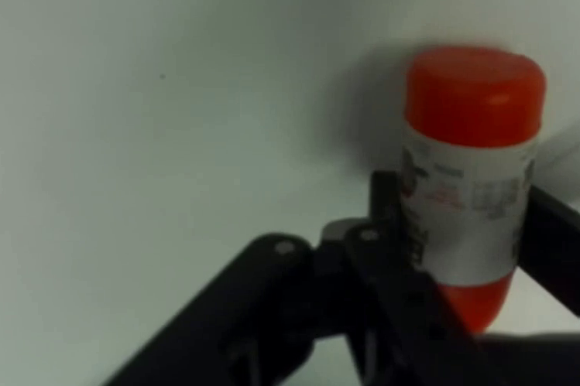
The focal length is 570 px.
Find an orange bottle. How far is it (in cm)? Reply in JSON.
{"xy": [470, 197], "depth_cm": 13.6}
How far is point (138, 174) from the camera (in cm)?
18.5
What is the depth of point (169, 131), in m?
0.176
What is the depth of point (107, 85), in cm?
17.2
